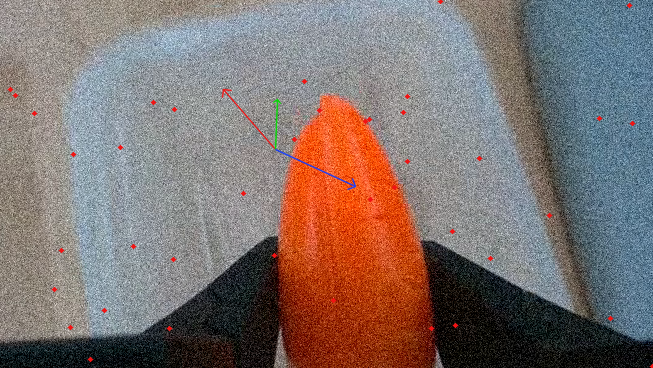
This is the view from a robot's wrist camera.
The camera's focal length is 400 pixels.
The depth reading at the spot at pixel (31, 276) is 15 centimeters.
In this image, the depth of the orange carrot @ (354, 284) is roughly 8 centimeters.
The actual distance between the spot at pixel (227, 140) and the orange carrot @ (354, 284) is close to 11 centimeters.
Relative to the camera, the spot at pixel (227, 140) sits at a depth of 17 centimeters.
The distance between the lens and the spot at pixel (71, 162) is 16 centimeters.
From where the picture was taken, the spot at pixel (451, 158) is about 17 centimeters away.
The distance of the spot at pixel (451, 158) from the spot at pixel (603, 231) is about 7 centimeters.
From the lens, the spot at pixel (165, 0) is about 18 centimeters away.
